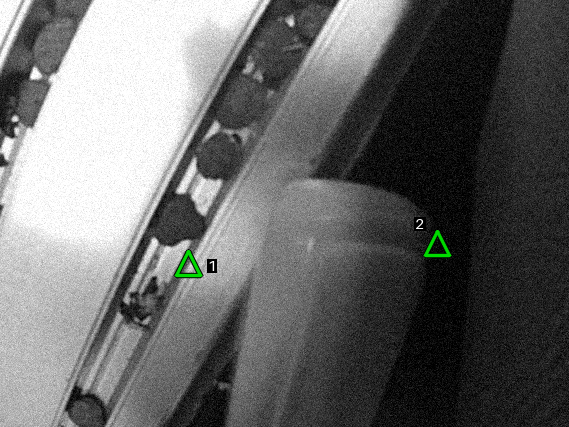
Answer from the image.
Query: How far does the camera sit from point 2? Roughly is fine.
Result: The depth of point 2 is 3 inches.
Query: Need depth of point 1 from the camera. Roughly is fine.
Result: In camera coordinates, point 1 has a depth of 3 inches.
